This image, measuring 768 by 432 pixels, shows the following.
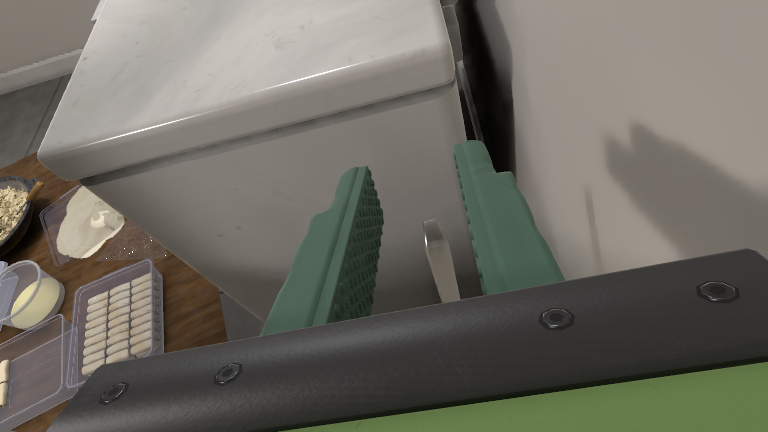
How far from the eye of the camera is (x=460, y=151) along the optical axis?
0.168 meters

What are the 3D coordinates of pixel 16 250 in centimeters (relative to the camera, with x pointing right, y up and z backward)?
(-139.6, -13.1, -180.0)

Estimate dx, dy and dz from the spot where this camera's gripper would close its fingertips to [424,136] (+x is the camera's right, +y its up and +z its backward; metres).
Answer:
(0.038, 0.087, -0.412)

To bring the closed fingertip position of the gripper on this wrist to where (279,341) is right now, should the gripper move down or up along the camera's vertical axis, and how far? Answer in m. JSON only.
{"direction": "down", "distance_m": 0.034}

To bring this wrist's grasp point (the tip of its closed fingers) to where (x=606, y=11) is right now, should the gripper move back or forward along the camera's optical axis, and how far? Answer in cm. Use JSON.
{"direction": "forward", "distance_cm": 6.6}

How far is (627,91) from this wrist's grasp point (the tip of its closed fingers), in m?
0.139

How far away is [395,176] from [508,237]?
1.814ft

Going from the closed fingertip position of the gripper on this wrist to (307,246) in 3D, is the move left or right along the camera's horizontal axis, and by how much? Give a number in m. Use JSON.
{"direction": "left", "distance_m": 0.034}

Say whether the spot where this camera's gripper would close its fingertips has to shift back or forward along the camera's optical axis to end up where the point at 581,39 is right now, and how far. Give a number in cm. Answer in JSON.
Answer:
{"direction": "forward", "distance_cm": 11.7}

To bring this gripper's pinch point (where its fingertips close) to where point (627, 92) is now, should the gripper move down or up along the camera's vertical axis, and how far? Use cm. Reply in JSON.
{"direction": "up", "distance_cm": 5.1}

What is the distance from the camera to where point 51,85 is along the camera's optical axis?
7.943 ft

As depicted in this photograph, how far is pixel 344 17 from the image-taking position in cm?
56.5

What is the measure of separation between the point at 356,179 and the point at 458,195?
21.63 inches

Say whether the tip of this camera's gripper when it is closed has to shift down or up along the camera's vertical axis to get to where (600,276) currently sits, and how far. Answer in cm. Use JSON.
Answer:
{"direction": "down", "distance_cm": 2.2}

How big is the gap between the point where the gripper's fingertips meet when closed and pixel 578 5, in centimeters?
19.3

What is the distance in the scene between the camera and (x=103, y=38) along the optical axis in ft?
2.285

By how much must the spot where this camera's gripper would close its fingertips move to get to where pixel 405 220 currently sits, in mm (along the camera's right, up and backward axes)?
(21, -20, -565)

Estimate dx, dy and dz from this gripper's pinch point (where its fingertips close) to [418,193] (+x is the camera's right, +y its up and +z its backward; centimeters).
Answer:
(3.8, 2.0, -50.9)

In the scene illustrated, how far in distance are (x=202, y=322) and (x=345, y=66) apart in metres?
1.129

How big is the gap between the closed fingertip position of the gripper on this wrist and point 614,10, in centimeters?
14.9
